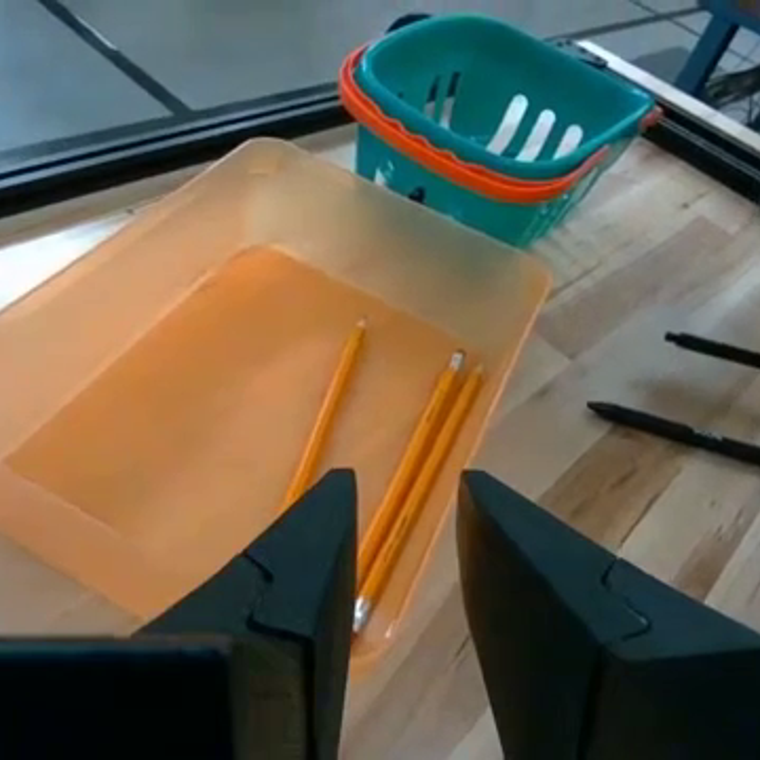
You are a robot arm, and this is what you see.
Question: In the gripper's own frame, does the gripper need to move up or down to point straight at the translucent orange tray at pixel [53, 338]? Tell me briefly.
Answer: It's down.

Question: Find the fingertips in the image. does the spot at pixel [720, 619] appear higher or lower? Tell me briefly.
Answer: In the image, the spot at pixel [720, 619] appears lower than the fingertips.

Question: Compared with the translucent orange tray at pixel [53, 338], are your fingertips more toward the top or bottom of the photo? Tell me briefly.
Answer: The fingertips are nearer the bottom of the photo than the translucent orange tray at pixel [53, 338].

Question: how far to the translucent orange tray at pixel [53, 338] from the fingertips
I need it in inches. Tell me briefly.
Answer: Around 9.2in, I'd say.

